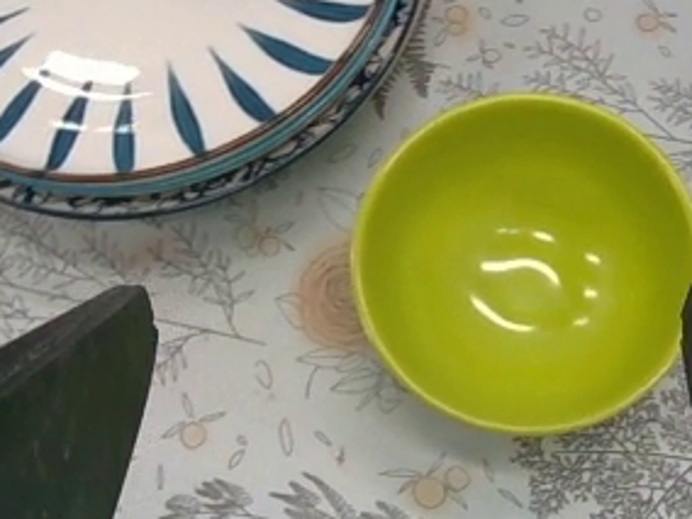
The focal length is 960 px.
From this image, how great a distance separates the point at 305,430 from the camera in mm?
355

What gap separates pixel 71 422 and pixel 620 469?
254 millimetres

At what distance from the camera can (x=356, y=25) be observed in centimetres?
33.5

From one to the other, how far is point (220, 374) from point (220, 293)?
3.1cm

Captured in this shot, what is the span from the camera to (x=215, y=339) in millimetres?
370

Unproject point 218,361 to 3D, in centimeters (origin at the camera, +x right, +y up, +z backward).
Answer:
(-4.7, -3.8, -36.7)

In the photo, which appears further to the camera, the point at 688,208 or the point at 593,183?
the point at 593,183

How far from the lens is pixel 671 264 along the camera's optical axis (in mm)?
304

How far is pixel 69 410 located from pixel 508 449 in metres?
0.24

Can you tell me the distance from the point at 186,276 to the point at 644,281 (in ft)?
0.57

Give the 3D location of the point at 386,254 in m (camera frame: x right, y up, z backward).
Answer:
(0.014, 0.002, -0.321)

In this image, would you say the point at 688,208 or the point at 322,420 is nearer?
the point at 688,208

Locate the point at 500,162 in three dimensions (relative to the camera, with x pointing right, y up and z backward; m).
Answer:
(0.054, 0.034, -0.330)

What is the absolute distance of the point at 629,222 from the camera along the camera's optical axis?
12.63 inches

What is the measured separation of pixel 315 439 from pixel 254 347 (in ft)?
0.14

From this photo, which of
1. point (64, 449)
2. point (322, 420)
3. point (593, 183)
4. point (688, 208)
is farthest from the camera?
point (322, 420)

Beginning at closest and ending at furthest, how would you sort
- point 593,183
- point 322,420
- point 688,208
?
1. point 688,208
2. point 593,183
3. point 322,420

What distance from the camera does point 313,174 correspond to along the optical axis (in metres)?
0.38

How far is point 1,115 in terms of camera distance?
34.7 cm

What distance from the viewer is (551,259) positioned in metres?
0.34

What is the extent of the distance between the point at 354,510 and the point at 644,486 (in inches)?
3.99

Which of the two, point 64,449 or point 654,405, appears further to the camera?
point 654,405

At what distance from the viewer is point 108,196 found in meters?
0.34
